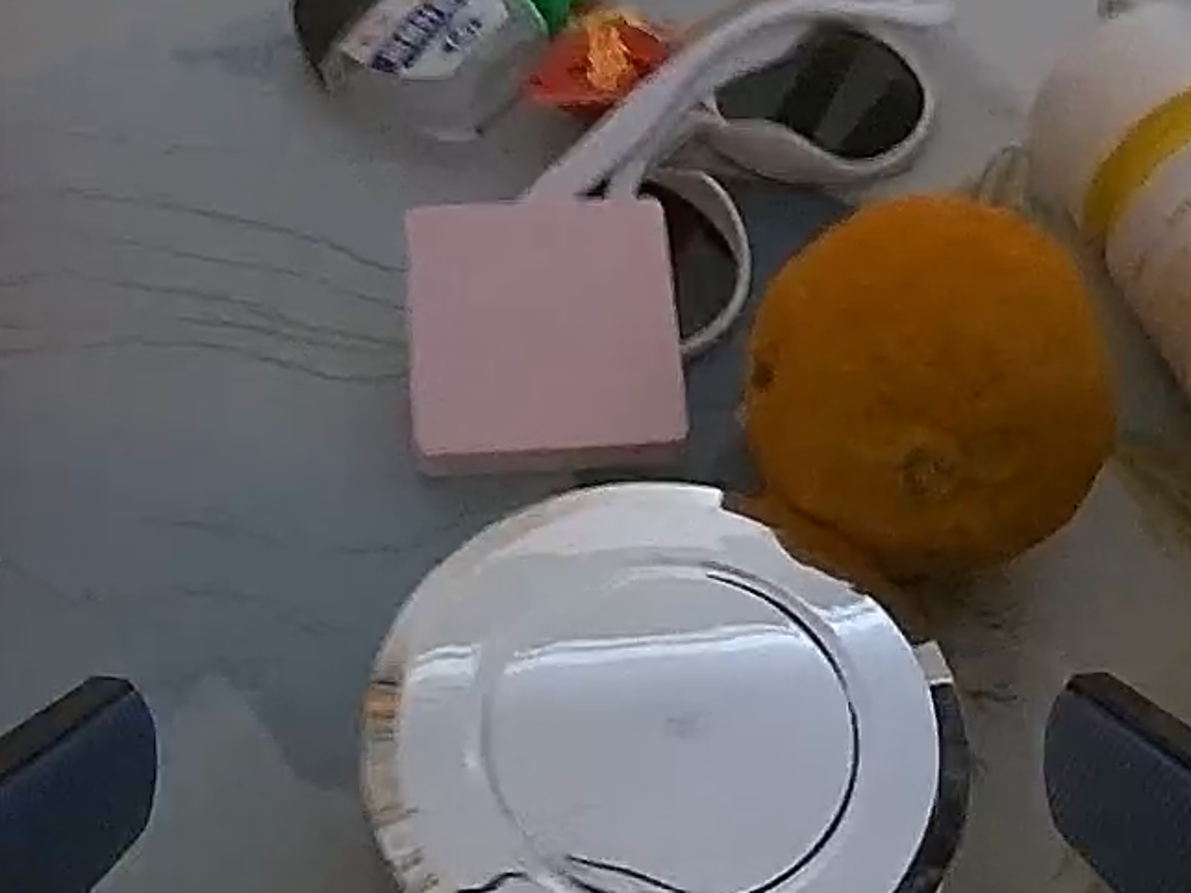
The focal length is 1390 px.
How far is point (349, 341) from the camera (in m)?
0.230
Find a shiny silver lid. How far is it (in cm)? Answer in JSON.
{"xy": [664, 775], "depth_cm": 16.1}
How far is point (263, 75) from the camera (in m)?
0.272
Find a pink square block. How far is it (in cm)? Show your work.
Location: (539, 306)
Edge pixels: (409, 343), (677, 325)
Size in the image = √((677 - 409)² + (343 - 325)²) = 269 px
Actual size ≈ 4.1 cm
Depth = focal length × actual size / size in the image = 1390 × 4.1 / 269 = 21.2 cm
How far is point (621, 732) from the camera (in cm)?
16.4
